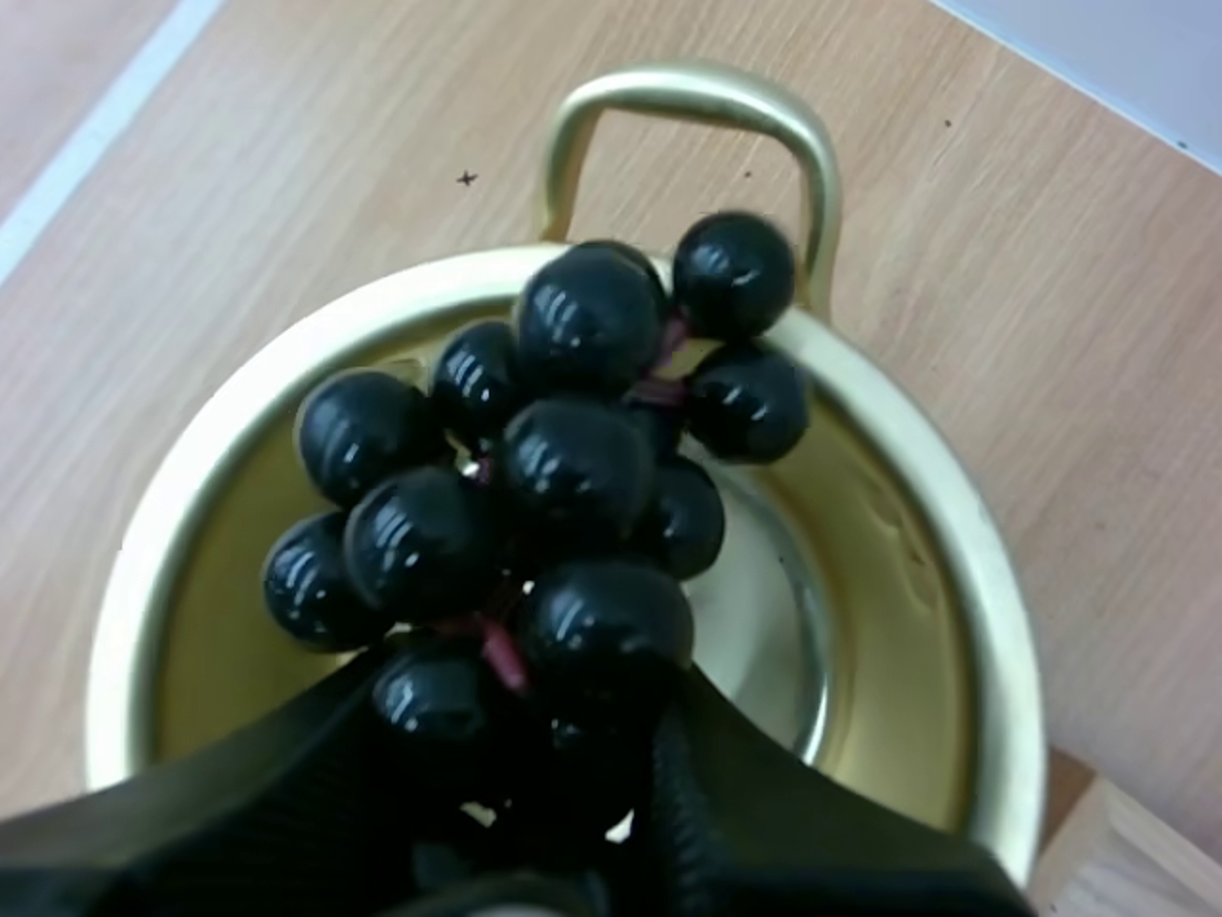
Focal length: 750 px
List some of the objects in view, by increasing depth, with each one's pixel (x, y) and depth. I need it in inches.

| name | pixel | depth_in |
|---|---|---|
| gold metal pot | [862, 604] | 6.3 |
| wooden block | [1104, 854] | 6.8 |

